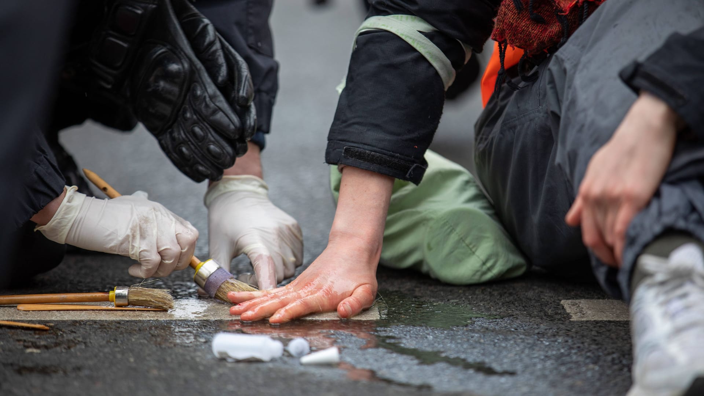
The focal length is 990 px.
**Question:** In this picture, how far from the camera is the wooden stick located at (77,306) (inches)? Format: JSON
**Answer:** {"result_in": 45.8}

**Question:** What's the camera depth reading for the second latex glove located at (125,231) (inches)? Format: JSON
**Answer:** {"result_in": 46.3}

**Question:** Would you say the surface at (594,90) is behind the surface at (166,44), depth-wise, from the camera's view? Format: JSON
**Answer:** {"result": false}

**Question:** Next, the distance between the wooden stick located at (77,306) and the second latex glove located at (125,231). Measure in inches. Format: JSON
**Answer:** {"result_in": 4.1}

